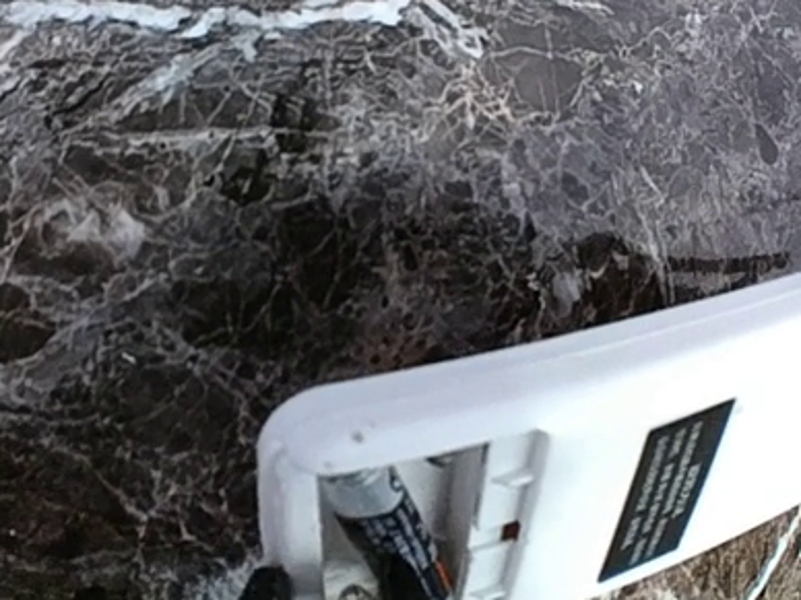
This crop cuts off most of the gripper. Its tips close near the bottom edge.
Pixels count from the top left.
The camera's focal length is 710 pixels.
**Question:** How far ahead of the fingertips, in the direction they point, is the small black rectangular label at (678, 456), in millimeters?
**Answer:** I'd say 6 mm.

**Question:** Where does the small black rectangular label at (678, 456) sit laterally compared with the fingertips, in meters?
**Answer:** 0.050 m right.

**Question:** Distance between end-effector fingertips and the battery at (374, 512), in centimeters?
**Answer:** Something like 1.9 cm.

